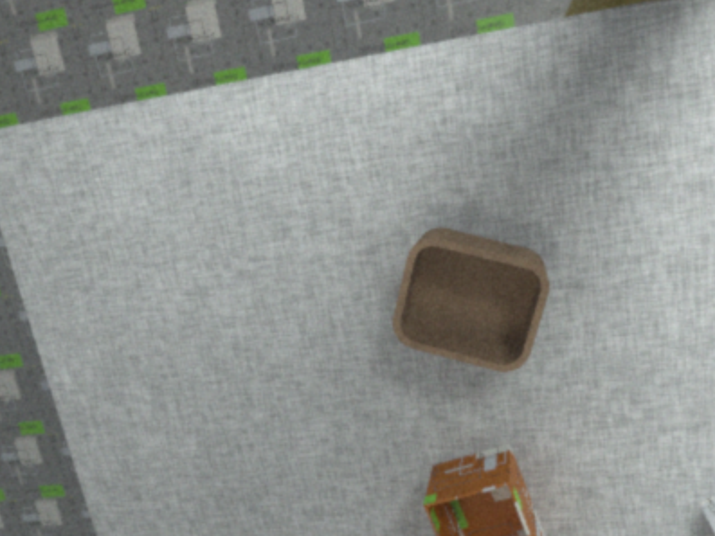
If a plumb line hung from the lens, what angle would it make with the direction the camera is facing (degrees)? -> 17
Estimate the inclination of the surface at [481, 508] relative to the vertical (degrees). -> 90
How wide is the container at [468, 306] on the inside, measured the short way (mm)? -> 65
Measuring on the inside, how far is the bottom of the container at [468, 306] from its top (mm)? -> 42
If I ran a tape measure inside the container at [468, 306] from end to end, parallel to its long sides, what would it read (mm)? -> 82
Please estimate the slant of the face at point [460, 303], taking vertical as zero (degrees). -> 90
